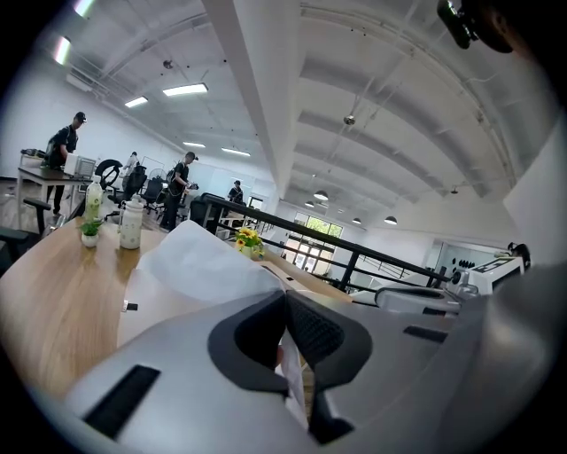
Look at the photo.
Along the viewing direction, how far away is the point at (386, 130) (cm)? 229.5 centimetres
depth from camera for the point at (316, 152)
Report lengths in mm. 4282 millimetres
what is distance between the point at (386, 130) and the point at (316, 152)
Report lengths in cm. 239.2 centimetres
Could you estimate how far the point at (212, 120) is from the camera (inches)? 130.7 inches
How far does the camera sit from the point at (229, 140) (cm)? 446.6 centimetres
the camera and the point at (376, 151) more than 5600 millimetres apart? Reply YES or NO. NO
